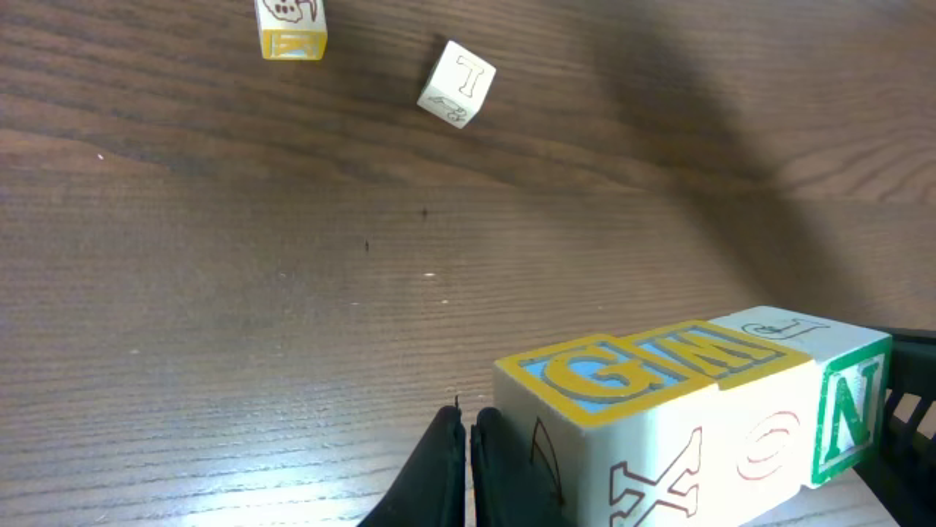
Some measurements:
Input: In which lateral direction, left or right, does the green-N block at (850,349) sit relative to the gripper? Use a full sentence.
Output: Relative to the end effector, the green-N block at (850,349) falls on the right.
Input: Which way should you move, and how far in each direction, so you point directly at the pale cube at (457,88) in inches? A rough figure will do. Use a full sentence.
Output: Getting the TCP in line with the pale cube at (457,88) takes 0 in left and 2 in up.
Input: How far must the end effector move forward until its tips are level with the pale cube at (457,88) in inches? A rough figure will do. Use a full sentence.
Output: The along-axis distance from the fingertips to the pale cube at (457,88) works out to 8 in.
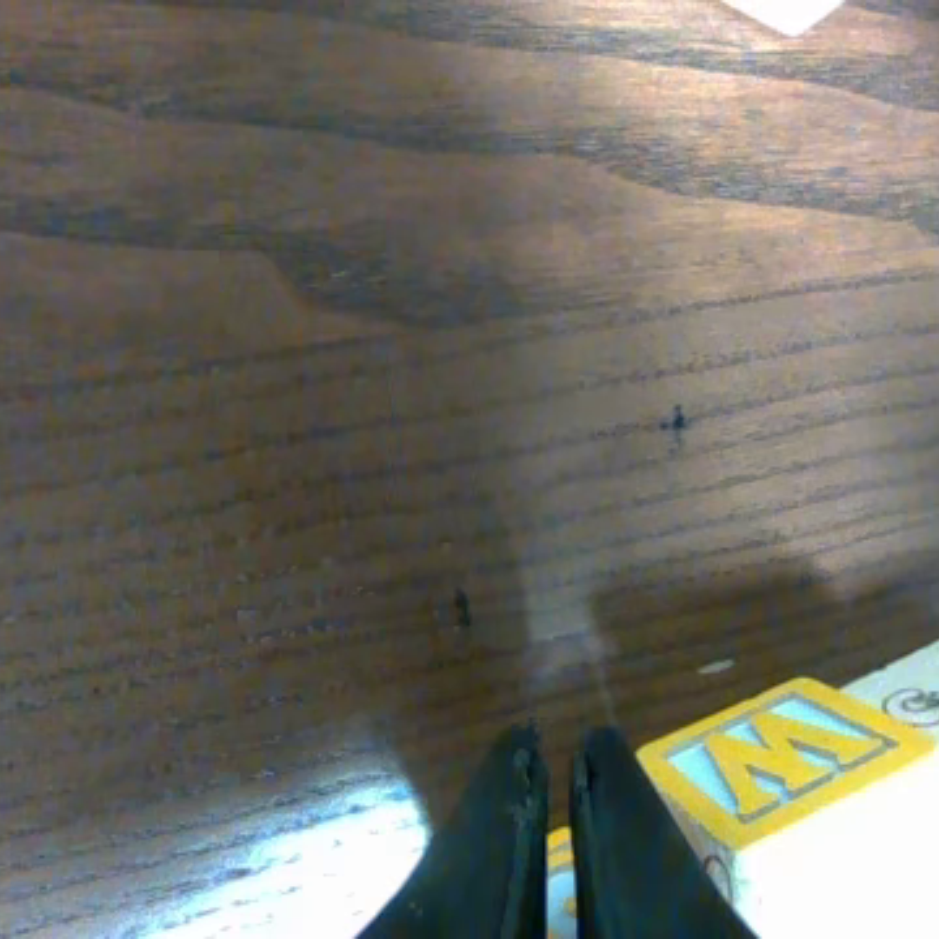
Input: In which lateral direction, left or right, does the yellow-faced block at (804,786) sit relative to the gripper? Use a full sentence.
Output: Relative to the end effector, the yellow-faced block at (804,786) falls on the right.
